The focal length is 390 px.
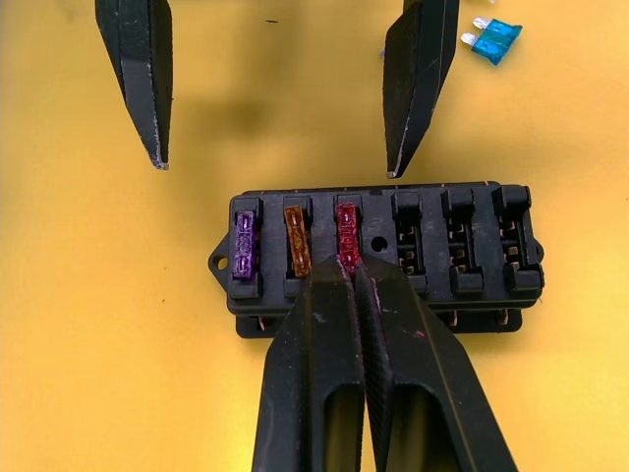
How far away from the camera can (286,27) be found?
0.16m

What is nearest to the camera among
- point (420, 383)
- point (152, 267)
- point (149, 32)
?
point (420, 383)

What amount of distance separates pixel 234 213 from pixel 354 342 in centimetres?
6.8

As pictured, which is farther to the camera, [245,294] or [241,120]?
[241,120]

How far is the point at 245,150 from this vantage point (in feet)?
0.49

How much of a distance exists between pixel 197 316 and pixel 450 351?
0.313ft

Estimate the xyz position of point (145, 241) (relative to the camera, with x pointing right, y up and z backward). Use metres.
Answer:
(-0.062, -0.003, -0.142)

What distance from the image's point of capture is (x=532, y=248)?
0.355 feet

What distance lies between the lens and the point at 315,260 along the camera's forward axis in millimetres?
113

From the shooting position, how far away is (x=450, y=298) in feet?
0.36

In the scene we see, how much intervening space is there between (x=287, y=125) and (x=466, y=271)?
87 mm

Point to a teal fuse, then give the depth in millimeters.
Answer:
(494, 40), 150 millimeters

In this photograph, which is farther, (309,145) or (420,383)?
(309,145)

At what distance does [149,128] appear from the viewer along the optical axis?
11.0 centimetres

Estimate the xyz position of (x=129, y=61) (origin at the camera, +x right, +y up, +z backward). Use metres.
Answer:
(-0.050, 0.047, -0.103)

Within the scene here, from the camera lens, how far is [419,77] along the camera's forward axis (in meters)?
0.11

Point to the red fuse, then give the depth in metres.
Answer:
(347, 232), 0.111 metres

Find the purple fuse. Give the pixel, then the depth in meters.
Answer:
(246, 245), 0.113 meters

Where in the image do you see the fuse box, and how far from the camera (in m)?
[378,218], 0.115 m

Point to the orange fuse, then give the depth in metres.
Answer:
(296, 241), 0.112 metres

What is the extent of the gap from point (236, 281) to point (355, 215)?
0.04 m

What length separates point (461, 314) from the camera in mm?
122
